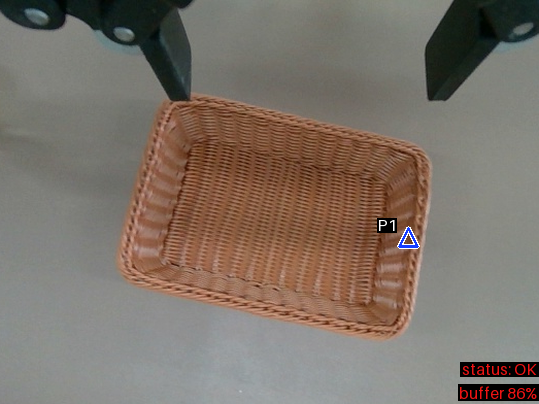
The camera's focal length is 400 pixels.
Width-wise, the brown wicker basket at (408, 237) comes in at 24.3 centimeters.
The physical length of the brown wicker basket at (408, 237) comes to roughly 34.4 centimeters.
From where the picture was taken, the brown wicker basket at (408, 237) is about 48.0 centimeters away.
